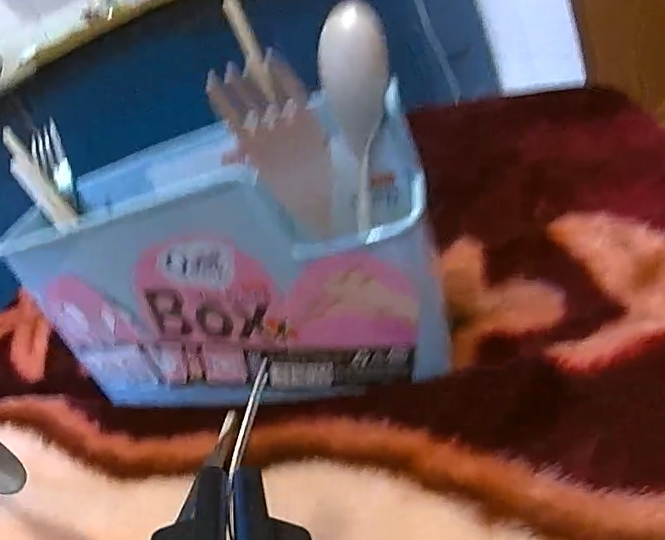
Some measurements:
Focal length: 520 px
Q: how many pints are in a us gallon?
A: there are 8 pints in a us gallon.
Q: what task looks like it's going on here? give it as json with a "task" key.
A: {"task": "putting utensils into a box or taking them out"}
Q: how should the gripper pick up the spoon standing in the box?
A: grip it gently by the thin neck below the bowl and lift it straight up so it clears the box.
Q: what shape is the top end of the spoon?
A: it's a rounded oval.
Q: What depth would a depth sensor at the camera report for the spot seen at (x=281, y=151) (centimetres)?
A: 15.7 cm
